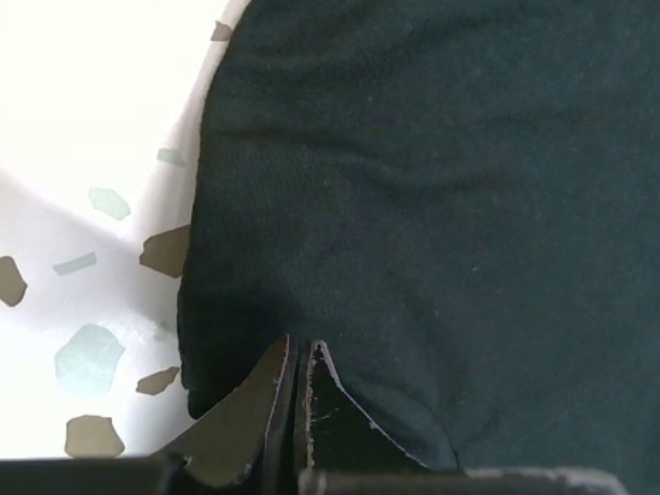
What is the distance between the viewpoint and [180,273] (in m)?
0.159

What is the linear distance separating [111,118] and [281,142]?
45mm

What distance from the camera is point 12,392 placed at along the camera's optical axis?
0.487 feet

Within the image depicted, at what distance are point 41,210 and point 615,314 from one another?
0.725 ft

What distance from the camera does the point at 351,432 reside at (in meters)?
0.084

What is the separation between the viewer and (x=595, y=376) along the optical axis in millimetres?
240

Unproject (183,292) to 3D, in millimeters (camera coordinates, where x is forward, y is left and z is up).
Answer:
(160, 42, -13)

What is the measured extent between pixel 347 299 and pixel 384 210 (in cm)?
3.1

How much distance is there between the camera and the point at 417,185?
0.180m

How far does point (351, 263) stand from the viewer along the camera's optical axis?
0.573ft

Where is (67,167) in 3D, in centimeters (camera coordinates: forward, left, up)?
(13.6, 6.5, 2.0)

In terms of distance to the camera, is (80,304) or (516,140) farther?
(516,140)

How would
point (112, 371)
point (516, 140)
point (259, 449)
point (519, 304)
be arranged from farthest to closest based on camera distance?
point (519, 304) > point (516, 140) > point (112, 371) > point (259, 449)

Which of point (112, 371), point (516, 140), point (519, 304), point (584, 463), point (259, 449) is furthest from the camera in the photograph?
point (584, 463)

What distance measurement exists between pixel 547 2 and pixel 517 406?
0.502ft

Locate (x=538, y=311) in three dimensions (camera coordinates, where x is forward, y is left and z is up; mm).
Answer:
(217, -83, -25)

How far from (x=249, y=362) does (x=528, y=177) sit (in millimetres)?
116

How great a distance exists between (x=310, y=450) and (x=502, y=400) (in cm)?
16.5

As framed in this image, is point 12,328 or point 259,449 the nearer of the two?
point 259,449

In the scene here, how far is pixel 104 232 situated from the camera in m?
0.145

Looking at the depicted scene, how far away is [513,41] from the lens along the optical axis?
0.178m

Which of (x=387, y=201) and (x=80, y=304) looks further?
(x=387, y=201)

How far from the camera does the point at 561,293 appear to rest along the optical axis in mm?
219
